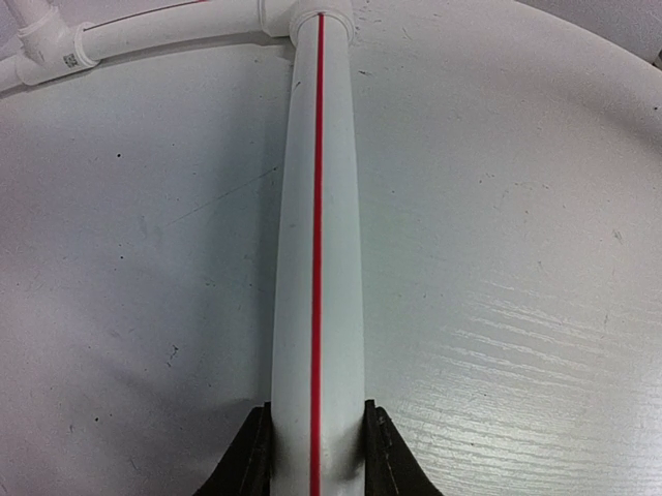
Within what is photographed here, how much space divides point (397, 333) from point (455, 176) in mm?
71

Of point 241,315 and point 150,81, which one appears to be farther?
point 150,81

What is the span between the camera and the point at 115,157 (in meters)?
0.150

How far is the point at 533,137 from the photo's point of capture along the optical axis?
14.9cm

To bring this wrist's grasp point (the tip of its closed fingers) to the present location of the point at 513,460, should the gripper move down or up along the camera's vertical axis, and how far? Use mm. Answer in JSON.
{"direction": "down", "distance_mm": 20}

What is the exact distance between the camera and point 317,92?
127 mm

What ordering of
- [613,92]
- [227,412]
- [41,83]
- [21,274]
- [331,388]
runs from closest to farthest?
[331,388] → [227,412] → [21,274] → [613,92] → [41,83]

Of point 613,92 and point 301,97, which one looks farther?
point 613,92

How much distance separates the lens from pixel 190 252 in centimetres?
12.6

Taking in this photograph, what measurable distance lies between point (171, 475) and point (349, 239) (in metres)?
0.097

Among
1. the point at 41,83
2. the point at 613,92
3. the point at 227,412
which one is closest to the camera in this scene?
the point at 227,412

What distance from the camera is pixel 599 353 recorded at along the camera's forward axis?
0.102 m

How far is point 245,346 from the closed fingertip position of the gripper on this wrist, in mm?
35

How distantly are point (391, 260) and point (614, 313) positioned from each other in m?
0.100

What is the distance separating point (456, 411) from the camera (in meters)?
0.098

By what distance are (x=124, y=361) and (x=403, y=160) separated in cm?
13.4

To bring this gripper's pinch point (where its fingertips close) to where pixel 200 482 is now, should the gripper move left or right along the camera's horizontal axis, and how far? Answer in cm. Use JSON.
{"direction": "left", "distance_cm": 3.9}

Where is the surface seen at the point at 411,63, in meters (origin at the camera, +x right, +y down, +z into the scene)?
(0.049, -0.098, 0.174)

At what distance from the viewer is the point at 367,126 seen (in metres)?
0.152

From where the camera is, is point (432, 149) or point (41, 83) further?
point (41, 83)

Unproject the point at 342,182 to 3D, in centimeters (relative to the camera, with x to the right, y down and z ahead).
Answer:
(0.7, -1.9, 11.1)

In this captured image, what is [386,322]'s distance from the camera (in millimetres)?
113

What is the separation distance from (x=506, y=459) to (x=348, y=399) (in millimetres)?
64

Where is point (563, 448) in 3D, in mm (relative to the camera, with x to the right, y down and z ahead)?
(84, 73, 88)

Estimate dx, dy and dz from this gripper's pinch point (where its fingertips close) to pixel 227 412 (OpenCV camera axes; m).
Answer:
(-0.031, 0.003, 0.007)

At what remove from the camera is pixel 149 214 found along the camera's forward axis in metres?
0.134

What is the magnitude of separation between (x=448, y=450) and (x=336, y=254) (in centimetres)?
7.2
